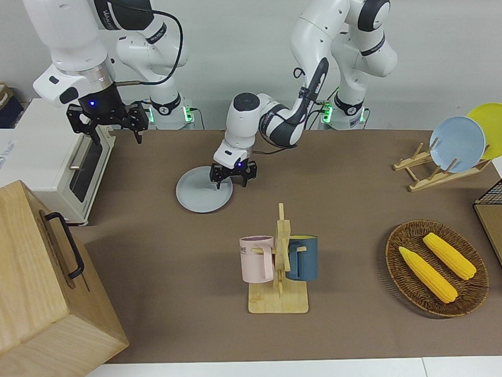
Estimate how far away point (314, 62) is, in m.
0.821
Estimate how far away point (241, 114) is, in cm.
81.5
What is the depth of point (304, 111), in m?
0.856
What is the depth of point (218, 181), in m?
1.030
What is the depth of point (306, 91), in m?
0.839
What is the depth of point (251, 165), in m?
1.028
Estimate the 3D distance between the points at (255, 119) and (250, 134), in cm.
4.9
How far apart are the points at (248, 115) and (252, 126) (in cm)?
3.9
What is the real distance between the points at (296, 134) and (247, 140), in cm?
13.6
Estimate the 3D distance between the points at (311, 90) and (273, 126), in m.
0.137
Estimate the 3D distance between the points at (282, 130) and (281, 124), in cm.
1.6
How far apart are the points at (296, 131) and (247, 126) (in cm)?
13.4
